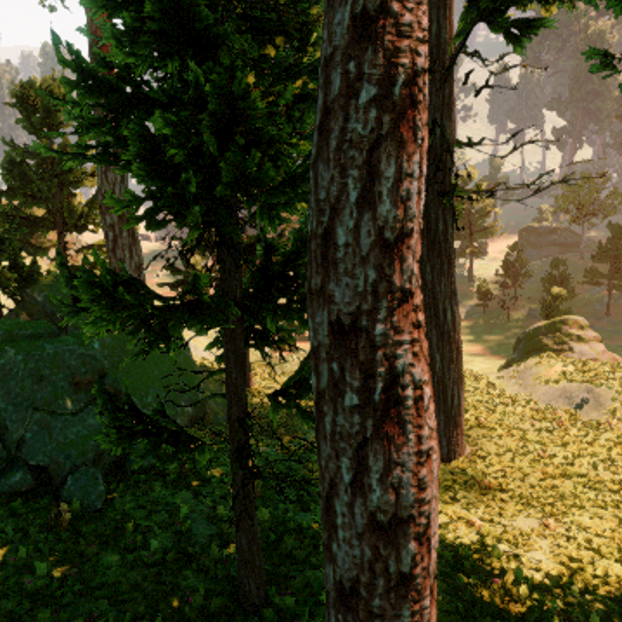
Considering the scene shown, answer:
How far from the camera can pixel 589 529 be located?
16.1 m

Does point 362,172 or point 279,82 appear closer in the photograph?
point 362,172

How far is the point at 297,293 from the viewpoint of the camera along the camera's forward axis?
861cm

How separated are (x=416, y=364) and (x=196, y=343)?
133 ft

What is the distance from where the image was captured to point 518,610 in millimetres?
10630

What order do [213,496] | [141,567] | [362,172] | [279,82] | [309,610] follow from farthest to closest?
[213,496] > [141,567] > [309,610] > [279,82] > [362,172]

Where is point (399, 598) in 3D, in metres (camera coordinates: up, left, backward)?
(-2.18, -0.66, -4.48)

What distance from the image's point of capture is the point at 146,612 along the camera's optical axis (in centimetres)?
972

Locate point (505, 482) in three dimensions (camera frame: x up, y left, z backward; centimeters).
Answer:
(-584, -665, -2013)

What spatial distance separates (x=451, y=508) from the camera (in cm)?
1701

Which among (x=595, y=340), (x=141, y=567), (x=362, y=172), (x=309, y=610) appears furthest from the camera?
(x=595, y=340)

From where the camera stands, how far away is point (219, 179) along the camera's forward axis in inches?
261

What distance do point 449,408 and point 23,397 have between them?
1491 cm

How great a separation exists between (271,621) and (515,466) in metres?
14.2

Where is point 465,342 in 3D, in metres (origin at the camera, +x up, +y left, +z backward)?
(-2.57, -13.50, -50.30)

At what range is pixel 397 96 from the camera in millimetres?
3650

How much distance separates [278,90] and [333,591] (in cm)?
512

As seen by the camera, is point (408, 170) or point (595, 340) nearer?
point (408, 170)

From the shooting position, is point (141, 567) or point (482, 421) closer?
point (141, 567)

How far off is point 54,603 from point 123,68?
8.75 metres

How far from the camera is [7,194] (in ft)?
102

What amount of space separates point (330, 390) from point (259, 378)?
32.1m

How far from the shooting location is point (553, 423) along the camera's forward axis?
24.8 metres
